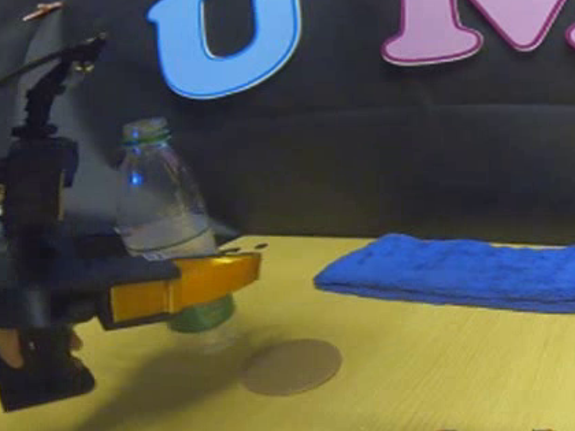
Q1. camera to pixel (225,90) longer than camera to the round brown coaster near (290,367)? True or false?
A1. True.

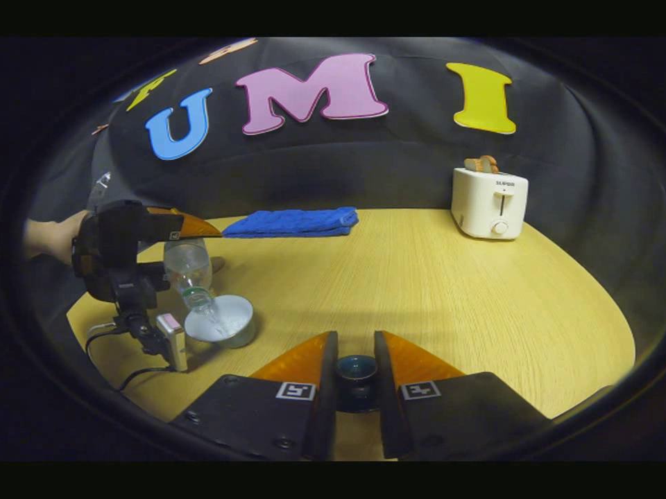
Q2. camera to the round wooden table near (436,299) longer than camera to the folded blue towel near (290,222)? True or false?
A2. False.

